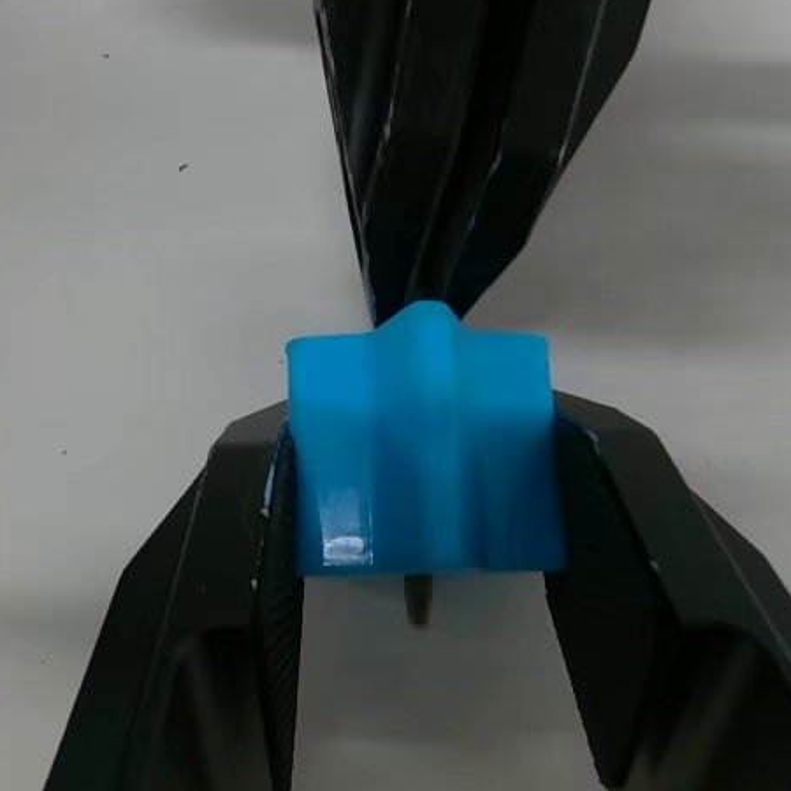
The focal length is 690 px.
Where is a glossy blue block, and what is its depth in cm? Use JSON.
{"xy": [420, 415], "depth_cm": 7.6}
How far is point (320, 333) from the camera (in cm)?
10.5
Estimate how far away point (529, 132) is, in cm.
7.2
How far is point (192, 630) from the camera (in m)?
0.06
